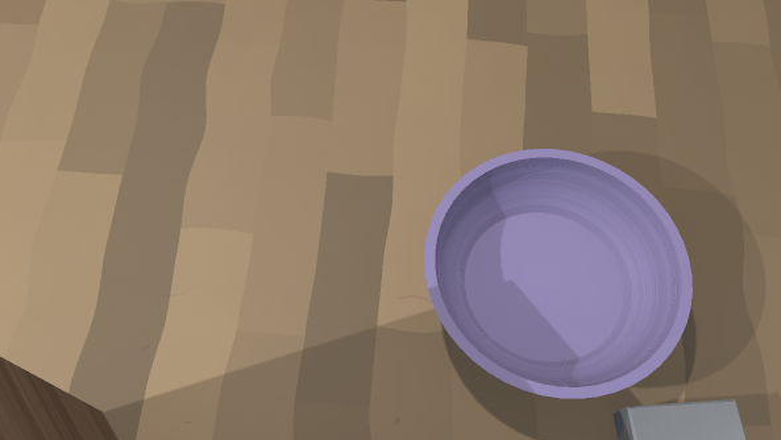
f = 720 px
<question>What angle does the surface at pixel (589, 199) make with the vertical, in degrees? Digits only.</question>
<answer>37</answer>
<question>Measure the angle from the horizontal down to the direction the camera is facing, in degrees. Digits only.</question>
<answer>65</answer>
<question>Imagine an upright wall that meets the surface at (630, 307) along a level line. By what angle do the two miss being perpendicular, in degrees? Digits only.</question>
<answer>48</answer>
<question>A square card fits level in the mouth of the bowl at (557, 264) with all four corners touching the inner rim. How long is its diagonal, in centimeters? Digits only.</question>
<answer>8.8</answer>
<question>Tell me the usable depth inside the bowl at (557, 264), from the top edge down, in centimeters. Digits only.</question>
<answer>2.1</answer>
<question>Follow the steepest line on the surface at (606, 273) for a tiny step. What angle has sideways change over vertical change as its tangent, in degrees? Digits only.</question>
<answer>90</answer>
